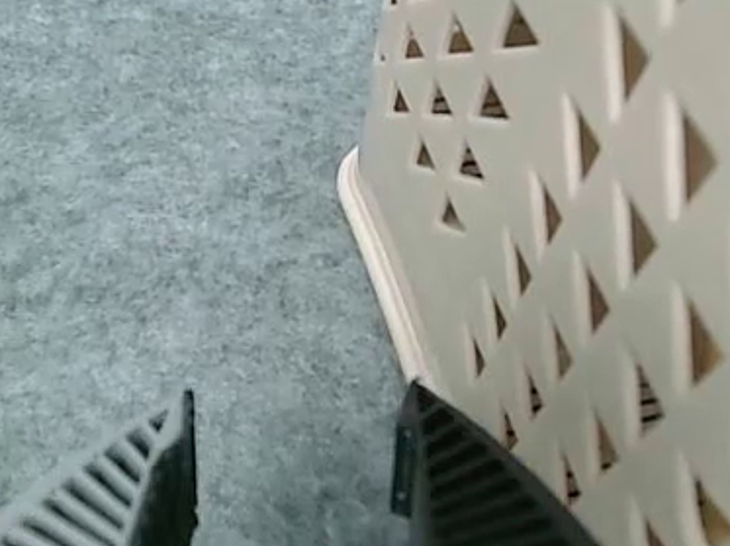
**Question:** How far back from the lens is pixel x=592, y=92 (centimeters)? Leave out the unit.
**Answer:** 11.1

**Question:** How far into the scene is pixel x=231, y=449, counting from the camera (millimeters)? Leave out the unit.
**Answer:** 177

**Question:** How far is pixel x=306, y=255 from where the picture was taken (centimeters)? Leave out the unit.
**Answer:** 20.1

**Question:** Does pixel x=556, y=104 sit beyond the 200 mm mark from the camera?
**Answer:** No

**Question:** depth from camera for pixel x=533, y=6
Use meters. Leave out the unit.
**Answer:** 0.120

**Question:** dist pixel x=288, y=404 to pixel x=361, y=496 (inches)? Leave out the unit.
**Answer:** 0.9

